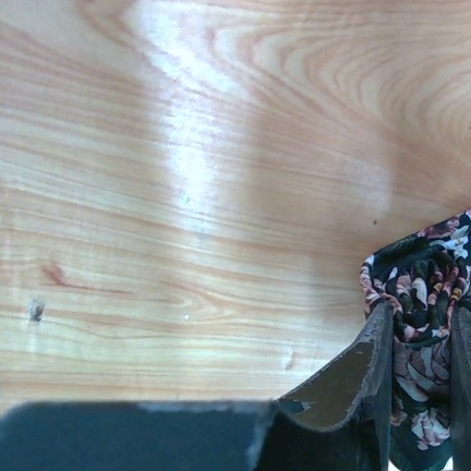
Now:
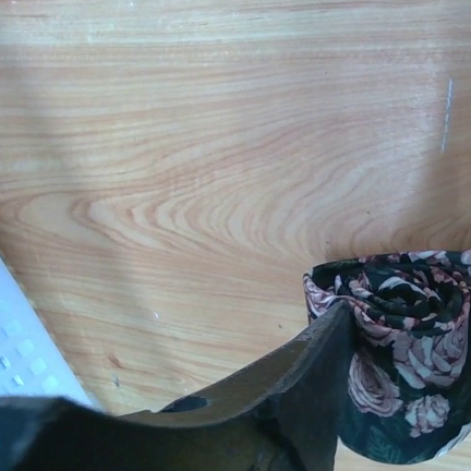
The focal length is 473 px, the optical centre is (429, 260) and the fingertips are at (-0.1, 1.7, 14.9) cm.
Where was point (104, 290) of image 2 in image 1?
[94, 149]
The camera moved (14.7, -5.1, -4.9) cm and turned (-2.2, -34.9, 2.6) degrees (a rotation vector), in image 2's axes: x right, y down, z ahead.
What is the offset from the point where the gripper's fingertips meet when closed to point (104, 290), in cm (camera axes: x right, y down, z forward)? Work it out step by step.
Same point in image 1: (94, 149)
Lens distortion: small
Corrected for the turn = (94, 149) rotated by (2.2, 34.9, -2.6) degrees = (421, 159)
Shift in x = 421 − 104 = 317 px
Pixels from centre = 421 − 429 = -8 px
Depth = (focal length × move right − pixels from centre × move ahead) / shift = (473 × 14.7 − (-8) × (-4.9)) / 317 = (6953.1 − 39.2) / 317 = 6913.9 / 317 = 21.8 cm
Right of the camera ≈ -15.2 cm
Down from the camera ≈ 1.4 cm
From the fingertips = (right, down, depth) − fingertips = (-15.2, 1.4, 21.8) − (-0.1, 1.7, 14.9) = (-15.1, -0.3, 6.9) cm
If I closed now, would that point be between the fingertips? no
